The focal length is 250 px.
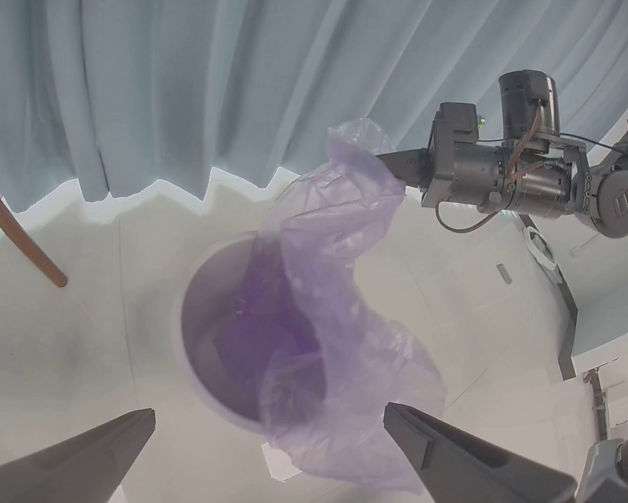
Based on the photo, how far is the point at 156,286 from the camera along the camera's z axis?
1.373ft

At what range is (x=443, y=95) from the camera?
0.67 metres

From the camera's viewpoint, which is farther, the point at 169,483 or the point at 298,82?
the point at 298,82

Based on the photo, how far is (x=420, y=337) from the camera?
64.3 centimetres

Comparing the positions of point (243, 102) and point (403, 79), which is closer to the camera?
point (243, 102)

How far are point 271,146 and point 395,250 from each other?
1.596ft

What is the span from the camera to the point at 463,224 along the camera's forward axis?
1.19 m

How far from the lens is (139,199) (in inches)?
19.97

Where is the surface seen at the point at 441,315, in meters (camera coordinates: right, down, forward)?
(0.408, 0.189, 0.732)

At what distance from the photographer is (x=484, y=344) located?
2.549 feet

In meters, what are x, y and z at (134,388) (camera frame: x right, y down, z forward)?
(-0.295, 0.226, 0.298)

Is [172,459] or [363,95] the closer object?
[172,459]

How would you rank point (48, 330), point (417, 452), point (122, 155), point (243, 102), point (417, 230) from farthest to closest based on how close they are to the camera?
1. point (417, 230)
2. point (243, 102)
3. point (122, 155)
4. point (48, 330)
5. point (417, 452)

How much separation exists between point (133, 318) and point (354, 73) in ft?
2.30

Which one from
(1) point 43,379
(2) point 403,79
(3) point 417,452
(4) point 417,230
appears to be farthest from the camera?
(4) point 417,230

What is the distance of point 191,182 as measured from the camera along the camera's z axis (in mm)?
533

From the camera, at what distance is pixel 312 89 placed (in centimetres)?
55.6

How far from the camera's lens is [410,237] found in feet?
2.89

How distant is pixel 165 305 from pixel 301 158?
0.54 meters

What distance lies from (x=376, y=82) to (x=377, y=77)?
0.01 metres

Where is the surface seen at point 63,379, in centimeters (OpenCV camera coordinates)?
(-41.7, 20.6, 24.0)

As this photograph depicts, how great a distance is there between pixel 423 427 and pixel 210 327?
377 mm

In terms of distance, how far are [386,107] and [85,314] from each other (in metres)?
0.88
